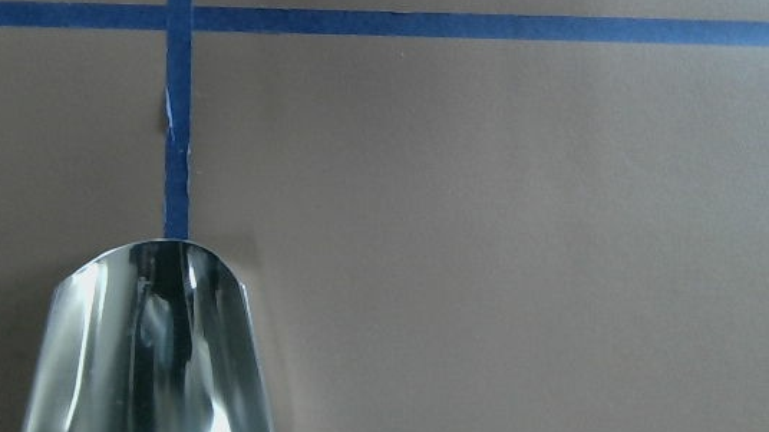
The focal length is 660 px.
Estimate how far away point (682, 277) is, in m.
0.283
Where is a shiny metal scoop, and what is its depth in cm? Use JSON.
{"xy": [148, 406], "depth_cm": 24.9}
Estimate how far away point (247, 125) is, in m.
0.271
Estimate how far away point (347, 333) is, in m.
0.277
